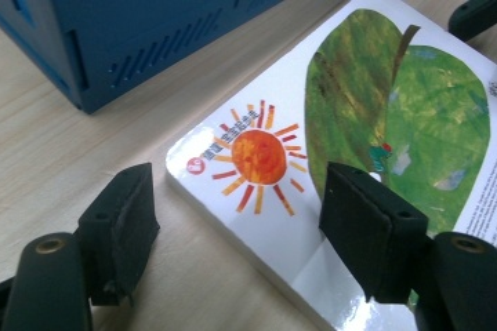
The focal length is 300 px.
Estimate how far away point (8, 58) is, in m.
0.125
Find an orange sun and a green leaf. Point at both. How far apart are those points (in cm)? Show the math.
Orange sun: at (256, 157), depth ≈ 11.6 cm
Green leaf: at (399, 117), depth ≈ 13.7 cm
Difference across the image ≈ 7.2 cm
Depth difference = 13.7 − 11.6 = 2.1 cm
Distance = √(difference across the image² + depth difference²) = √(7.2² + 2.1²) = 7.5 cm
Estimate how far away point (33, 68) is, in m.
0.125
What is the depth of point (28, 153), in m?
0.109
